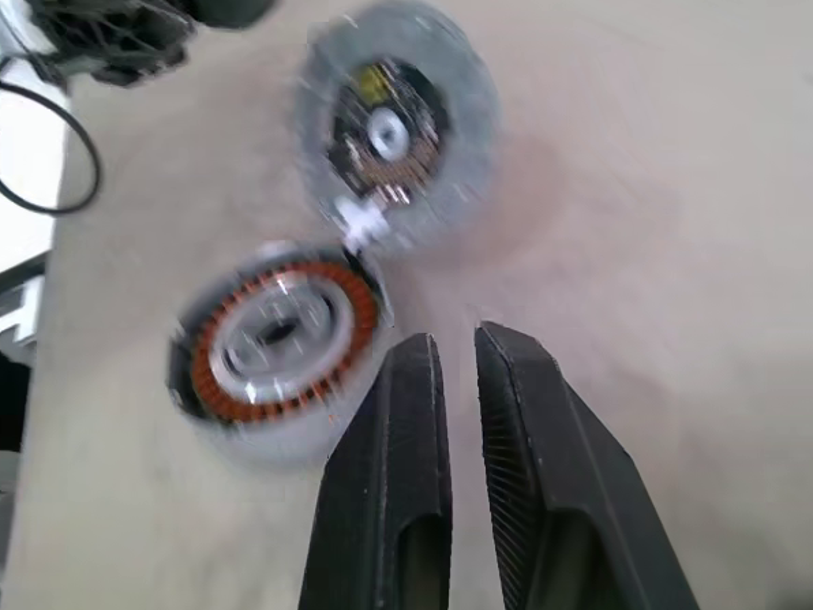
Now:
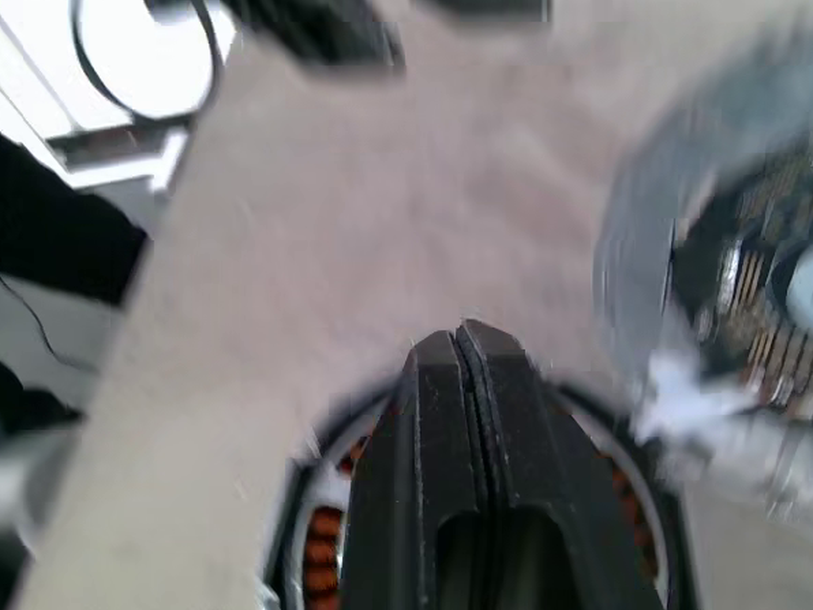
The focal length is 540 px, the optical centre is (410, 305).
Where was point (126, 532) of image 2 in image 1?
[115, 456]
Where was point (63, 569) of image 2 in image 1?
[77, 493]
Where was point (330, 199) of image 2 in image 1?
[199, 231]
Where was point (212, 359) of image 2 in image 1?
[143, 348]
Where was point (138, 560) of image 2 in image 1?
[129, 465]
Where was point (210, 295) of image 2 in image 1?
[130, 315]
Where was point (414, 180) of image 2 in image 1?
[253, 202]
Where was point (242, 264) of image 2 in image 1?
[147, 289]
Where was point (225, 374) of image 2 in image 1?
[156, 351]
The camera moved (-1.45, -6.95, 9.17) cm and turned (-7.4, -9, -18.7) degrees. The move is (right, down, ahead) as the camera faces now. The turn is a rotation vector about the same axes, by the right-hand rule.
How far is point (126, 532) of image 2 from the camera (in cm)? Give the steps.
Same point in image 1: (115, 456)
Lens distortion: small
Corrected for the turn = (115, 456) rotated by (7.4, 9, 18.7) degrees = (201, 296)
Parallax in y = 296 - 532 = -236 px
Pixels from centre = 296 - 305 = -9 px
Depth = (focal length * move down - pixels from centre * move ahead) / parallax = (540 * (-6.95) - (-9) * 9.17) / (-236) = (-3753 - (-82.53)) / (-236) = -3670.47 / (-236) = 15.6 cm
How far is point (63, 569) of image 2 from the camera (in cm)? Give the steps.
Same point in image 1: (77, 493)
Lens distortion: small
Corrected for the turn = (77, 493) rotated by (7.4, 9, 18.7) degrees = (163, 317)
Parallax in y = 317 - 569 = -252 px
Pixels from centre = 317 - 305 = 12 px
Depth = (focal length * move down - pixels from centre * move ahead) / parallax = (540 * (-6.95) - 12 * 9.17) / (-252) = (-3753 - 110.04) / (-252) = -3863.04 / (-252) = 15.3 cm
